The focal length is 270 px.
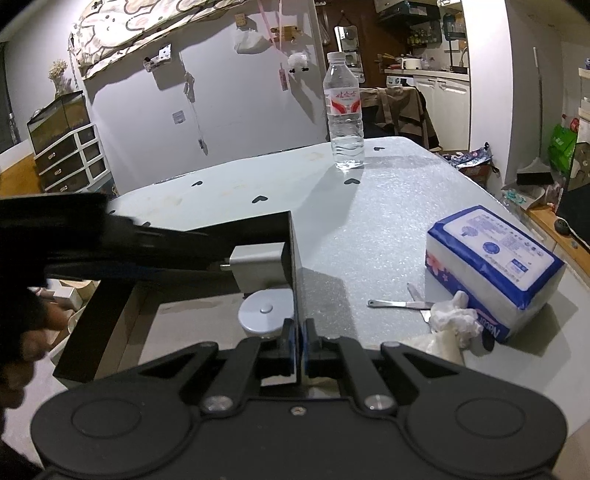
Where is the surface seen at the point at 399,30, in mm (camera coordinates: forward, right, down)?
(2283, 1176, -2675)

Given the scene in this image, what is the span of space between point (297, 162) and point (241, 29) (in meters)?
0.83

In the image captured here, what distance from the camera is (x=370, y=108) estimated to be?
40.30 inches

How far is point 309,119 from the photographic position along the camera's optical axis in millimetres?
1126

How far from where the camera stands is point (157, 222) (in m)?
0.46

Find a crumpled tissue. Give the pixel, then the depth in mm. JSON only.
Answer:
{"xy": [453, 317], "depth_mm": 182}

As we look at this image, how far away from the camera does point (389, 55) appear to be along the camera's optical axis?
2406 millimetres

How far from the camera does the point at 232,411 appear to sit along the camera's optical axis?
52 millimetres

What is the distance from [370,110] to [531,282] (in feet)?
3.58

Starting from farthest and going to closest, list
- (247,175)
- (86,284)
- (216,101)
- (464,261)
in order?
(216,101)
(247,175)
(86,284)
(464,261)

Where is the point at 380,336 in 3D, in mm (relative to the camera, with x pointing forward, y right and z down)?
(211, 64, 65)

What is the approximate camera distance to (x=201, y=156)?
1.18 m

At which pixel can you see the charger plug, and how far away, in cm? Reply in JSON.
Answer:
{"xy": [257, 269], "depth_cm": 24.9}

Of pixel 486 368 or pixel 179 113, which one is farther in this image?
pixel 179 113

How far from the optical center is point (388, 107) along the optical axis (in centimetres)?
101.0

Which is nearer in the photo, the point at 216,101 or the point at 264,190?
the point at 264,190

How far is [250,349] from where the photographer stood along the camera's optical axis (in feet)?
0.27

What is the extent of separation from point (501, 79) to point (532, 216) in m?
0.79

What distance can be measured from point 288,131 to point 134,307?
108.9 cm

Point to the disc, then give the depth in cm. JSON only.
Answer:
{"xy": [266, 310], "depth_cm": 22.8}

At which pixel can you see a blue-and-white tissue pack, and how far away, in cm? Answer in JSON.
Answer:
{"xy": [494, 266], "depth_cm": 17.4}

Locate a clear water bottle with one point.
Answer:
(344, 118)
